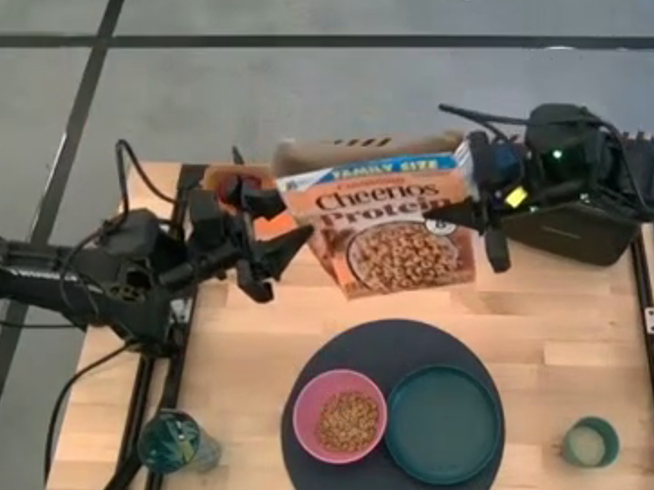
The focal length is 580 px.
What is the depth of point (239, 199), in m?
0.749
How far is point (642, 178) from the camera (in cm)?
62.6
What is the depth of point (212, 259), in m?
0.698
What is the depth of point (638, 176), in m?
0.627
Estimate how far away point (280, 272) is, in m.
0.703
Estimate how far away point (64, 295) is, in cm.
84.5
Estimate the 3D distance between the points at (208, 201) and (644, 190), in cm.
48.3
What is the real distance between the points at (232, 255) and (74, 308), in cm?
32.8
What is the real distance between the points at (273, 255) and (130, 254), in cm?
15.6
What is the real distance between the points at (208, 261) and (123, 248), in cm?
9.9
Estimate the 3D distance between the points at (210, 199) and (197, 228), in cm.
3.6
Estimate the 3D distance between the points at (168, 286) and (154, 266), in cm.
5.1
